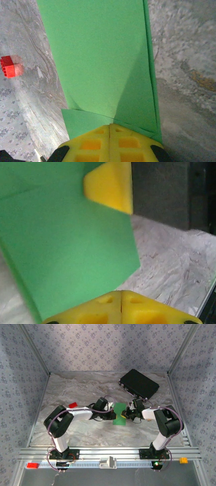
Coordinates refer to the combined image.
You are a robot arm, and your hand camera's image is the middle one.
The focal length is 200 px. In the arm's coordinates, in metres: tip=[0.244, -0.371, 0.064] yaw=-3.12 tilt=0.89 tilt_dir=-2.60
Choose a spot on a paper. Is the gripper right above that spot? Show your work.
Paper: at (55, 232)
Where the gripper would land: (64, 279)
Error right in the image ~ -0.006 m
Error up in the image ~ 0.031 m
Image right, in the arm's axes = (cos(yaw), sin(yaw)) = (cos(-3.12), sin(-3.12)) = (-1.000, -0.022)
Image up, in the arm's axes = (-sin(yaw), cos(yaw)) = (0.022, -1.000)
Move = error right * image right + error up * image up = -0.006 * (-1.000, -0.022) + 0.031 * (0.022, -1.000) = (0.007, -0.031) m
New position = tip + move = (0.244, -0.371) + (0.007, -0.031) = (0.251, -0.402) m
Length of the move = sqrt(0.007**2 + (-0.031)**2) = 0.032 m
Lined up (within 0.02 m)? 0.032 >= 0.02, so no
